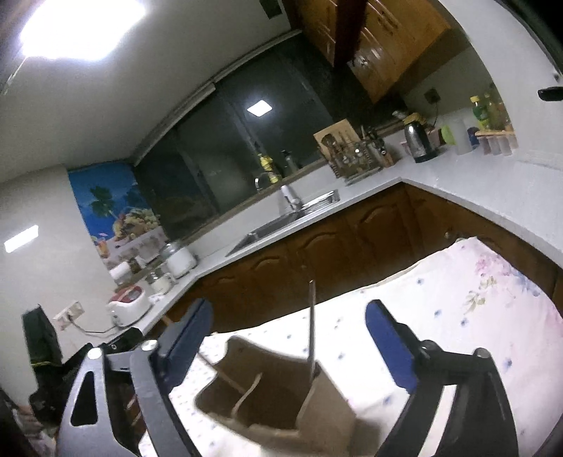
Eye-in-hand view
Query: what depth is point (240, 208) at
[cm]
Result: About 183.0 centimeters from the camera.
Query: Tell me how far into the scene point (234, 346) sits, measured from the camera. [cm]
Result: Its depth is about 19.8 centimeters.
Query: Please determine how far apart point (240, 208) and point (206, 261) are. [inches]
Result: Around 21.2 inches.
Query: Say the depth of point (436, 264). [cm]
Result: 35.9 centimeters from the camera.
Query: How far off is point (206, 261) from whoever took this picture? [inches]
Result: It's 68.5 inches away.
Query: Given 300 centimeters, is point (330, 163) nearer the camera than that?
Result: Yes
